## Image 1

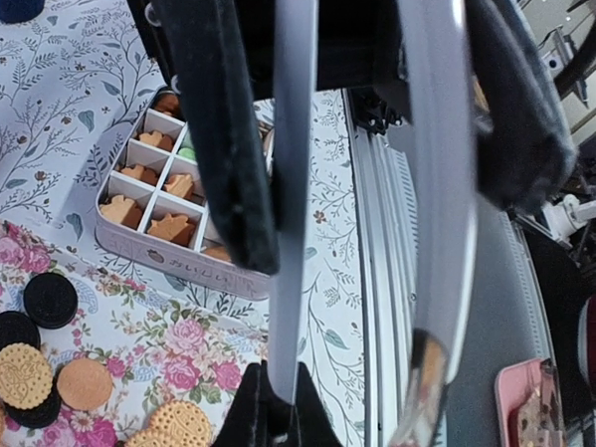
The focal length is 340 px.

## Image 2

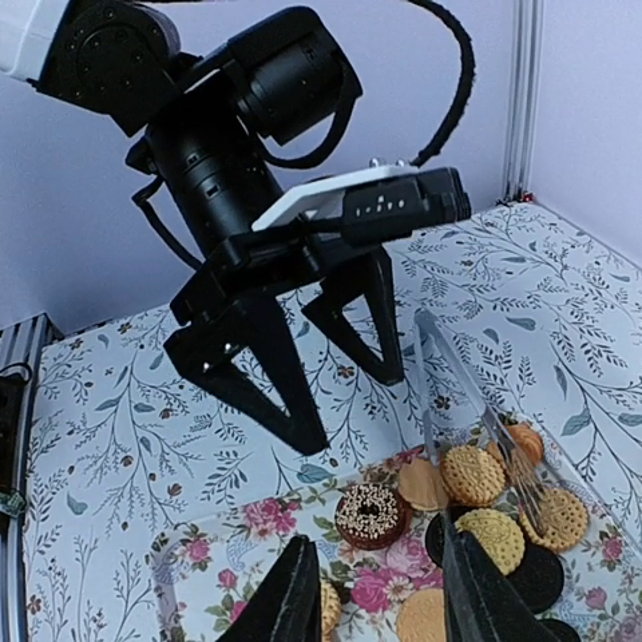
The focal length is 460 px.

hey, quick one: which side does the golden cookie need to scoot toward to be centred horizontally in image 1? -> Right.
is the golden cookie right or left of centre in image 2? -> Right.
